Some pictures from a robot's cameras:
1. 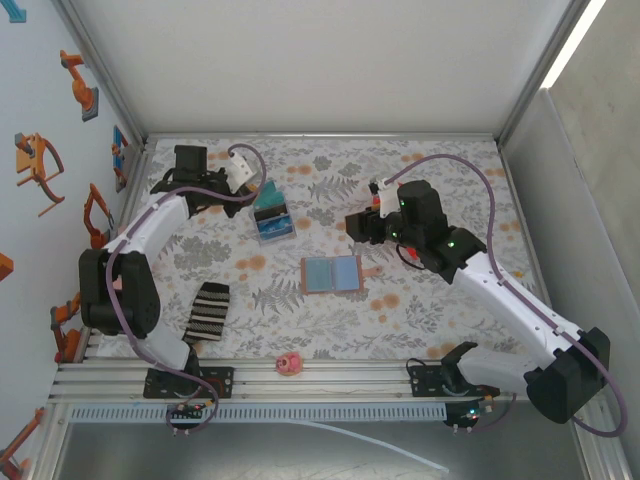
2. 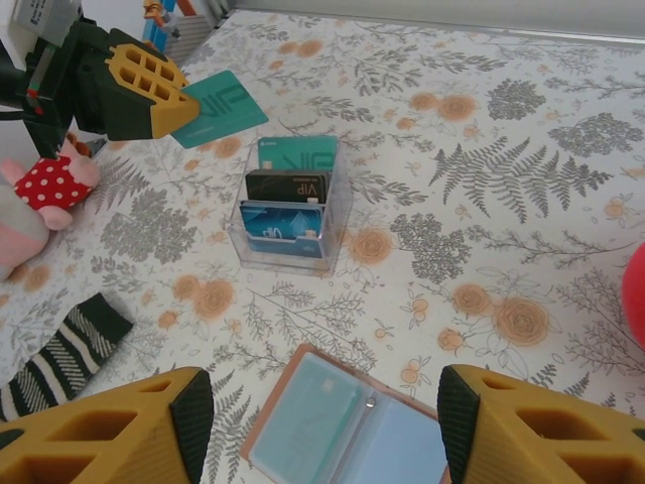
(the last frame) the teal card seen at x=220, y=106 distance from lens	300 mm
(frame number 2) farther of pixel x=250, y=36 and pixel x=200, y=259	Pixel x=250, y=36
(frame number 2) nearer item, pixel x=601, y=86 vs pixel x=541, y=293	Pixel x=541, y=293
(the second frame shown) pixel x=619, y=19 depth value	451 mm
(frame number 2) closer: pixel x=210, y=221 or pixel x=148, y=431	Pixel x=148, y=431
